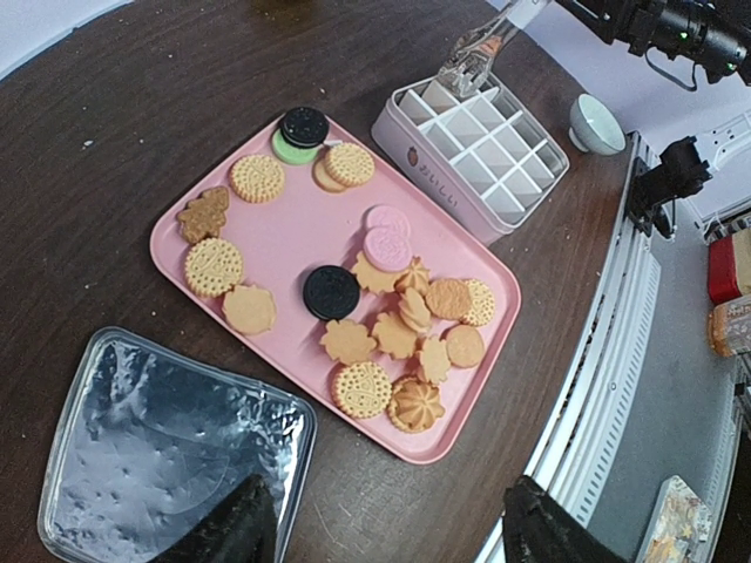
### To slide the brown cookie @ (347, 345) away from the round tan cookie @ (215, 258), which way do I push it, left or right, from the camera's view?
Right

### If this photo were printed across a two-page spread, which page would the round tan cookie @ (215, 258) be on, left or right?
Left

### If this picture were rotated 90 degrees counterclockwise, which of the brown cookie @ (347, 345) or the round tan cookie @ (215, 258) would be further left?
The round tan cookie

